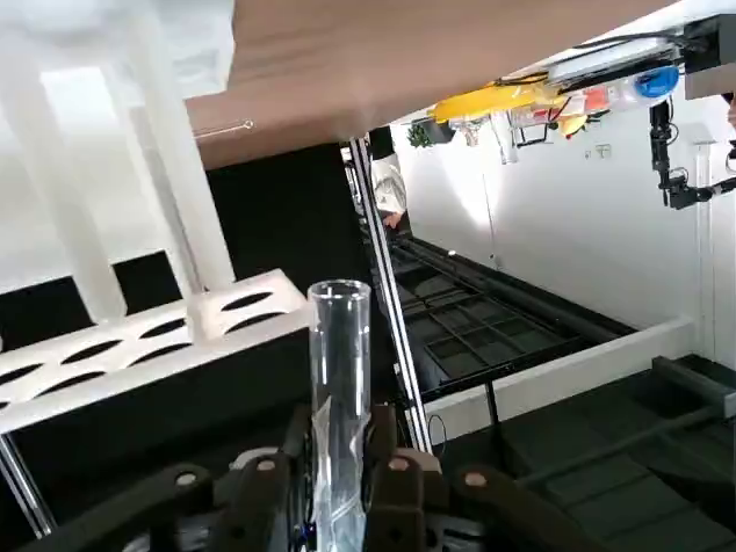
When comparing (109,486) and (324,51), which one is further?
(109,486)

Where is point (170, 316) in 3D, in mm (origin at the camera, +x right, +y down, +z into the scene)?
(-82, 17, 185)

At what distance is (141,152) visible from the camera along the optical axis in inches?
5.19

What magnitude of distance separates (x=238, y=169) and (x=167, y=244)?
1.16 m

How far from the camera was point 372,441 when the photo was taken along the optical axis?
12.3 centimetres

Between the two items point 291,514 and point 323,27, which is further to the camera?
point 323,27

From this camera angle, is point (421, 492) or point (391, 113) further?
point (391, 113)

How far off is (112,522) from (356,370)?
70 mm

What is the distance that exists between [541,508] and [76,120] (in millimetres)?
160

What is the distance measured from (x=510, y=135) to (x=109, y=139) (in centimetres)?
96.1

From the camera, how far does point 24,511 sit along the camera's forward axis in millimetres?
1241

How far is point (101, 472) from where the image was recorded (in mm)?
1307

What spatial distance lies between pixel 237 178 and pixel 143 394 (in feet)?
2.24

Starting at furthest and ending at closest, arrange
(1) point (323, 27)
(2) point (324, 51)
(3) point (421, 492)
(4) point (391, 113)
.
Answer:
(4) point (391, 113)
(2) point (324, 51)
(1) point (323, 27)
(3) point (421, 492)

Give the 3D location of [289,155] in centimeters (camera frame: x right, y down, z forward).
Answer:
(-21.9, -33.5, 126.1)

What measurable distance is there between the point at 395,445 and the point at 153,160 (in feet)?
0.35

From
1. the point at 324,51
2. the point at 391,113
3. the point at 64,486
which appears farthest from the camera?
the point at 64,486

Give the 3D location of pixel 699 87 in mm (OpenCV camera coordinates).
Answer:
(517, -295, 699)

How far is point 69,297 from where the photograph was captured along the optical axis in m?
1.19

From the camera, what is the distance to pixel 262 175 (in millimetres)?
1252

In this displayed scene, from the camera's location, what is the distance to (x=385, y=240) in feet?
4.43

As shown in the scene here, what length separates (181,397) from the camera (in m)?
1.33

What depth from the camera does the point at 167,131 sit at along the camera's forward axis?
0.372 feet
